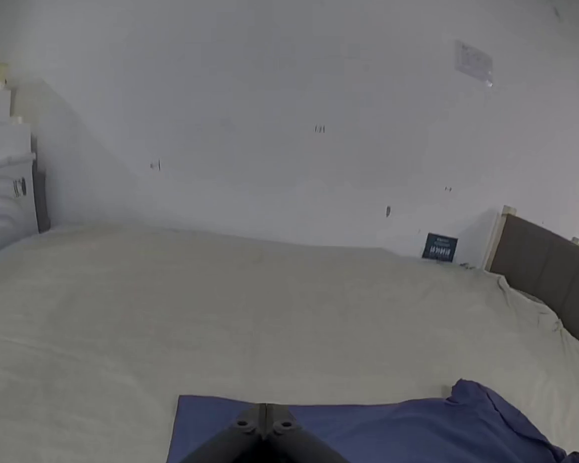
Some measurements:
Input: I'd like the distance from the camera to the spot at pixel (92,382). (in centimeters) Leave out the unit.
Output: 30
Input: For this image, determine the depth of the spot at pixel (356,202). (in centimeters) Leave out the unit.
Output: 115
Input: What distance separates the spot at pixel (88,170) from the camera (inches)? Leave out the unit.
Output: 41
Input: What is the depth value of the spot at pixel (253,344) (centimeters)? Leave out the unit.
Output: 46
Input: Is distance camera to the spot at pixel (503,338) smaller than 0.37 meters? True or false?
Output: false
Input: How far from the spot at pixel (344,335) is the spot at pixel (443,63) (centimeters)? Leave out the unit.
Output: 121
